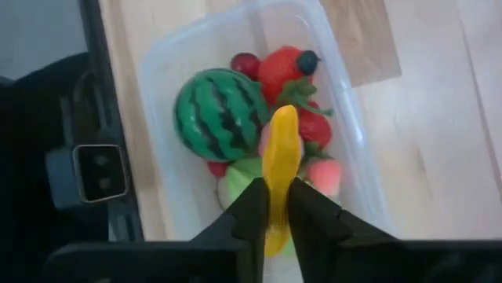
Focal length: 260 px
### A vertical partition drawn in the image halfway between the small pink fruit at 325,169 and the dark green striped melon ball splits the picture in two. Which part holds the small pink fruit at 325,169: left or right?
right

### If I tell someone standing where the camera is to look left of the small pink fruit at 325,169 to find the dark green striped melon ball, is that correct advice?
yes

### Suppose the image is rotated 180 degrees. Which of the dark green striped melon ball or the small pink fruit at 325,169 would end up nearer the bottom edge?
the dark green striped melon ball

